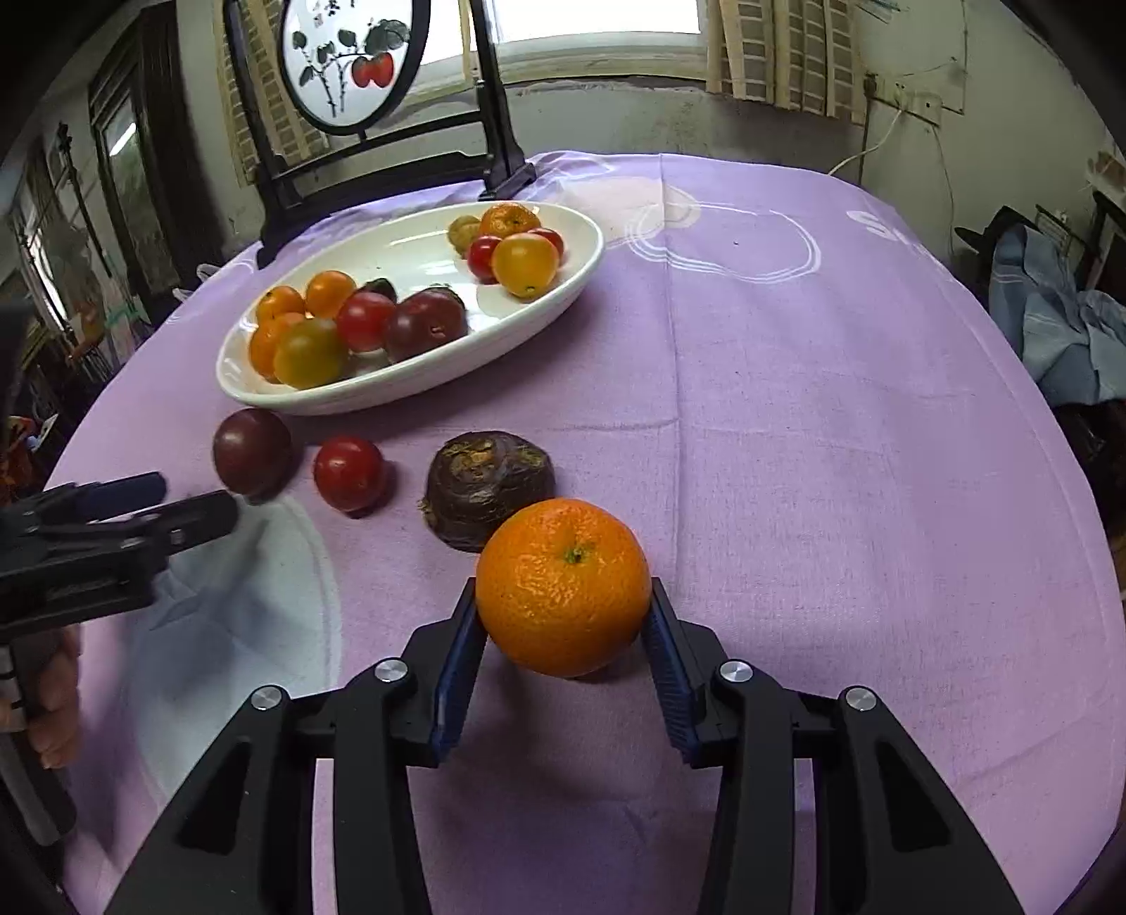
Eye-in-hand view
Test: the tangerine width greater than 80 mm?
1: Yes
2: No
2
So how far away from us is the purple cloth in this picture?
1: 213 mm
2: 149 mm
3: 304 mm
2
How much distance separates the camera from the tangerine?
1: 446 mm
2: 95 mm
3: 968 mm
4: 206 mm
2
